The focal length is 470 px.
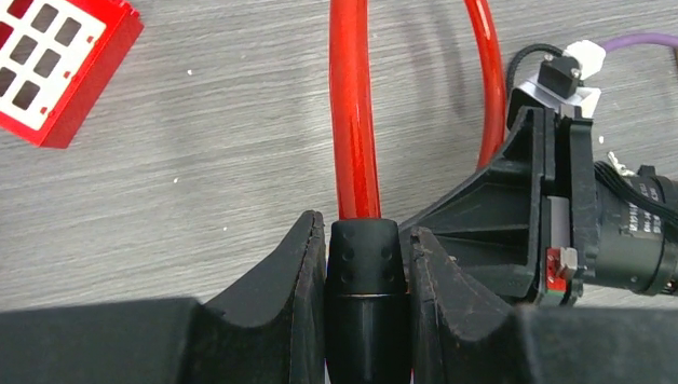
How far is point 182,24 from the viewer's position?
0.320 meters

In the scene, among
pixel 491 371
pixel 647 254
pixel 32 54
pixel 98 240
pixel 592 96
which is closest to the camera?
pixel 491 371

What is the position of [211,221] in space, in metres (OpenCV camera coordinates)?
(-0.086, 0.020, 0.327)

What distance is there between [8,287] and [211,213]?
0.134m

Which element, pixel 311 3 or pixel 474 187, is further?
pixel 311 3

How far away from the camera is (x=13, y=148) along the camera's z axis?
31.7 centimetres

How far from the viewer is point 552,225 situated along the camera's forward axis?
195 mm

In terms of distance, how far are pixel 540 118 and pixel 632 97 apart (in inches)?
7.18

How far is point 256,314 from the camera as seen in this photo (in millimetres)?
78

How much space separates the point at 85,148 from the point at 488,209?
260 mm

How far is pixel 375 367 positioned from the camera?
0.113 metres

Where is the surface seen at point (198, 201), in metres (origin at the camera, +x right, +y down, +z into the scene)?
(-0.094, 0.006, 0.326)

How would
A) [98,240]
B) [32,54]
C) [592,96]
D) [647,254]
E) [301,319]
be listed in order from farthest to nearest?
[98,240] > [32,54] > [592,96] > [647,254] > [301,319]

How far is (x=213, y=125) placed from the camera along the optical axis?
0.324 meters

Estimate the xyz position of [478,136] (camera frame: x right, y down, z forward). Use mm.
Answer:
(104, -41, 337)

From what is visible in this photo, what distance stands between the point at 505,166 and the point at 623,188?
0.054m

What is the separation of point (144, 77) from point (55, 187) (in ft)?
0.299

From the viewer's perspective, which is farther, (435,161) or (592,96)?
(435,161)

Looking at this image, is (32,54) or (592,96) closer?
(592,96)

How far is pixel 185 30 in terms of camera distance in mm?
320

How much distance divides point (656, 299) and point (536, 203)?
218 mm

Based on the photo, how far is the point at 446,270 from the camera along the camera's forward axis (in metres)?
0.101

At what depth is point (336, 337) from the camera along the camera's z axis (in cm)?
11.7
